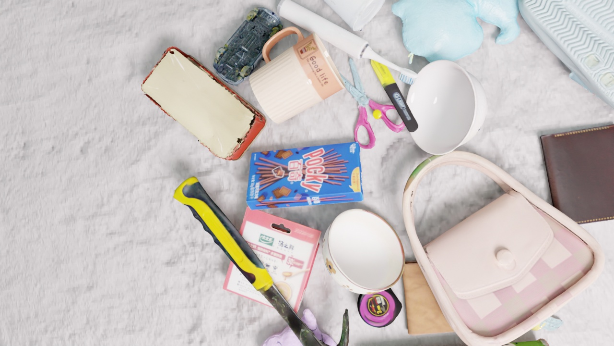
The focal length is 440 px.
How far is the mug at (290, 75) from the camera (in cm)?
60.1
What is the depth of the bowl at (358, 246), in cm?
59.1
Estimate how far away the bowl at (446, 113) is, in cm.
56.7
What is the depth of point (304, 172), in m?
0.596
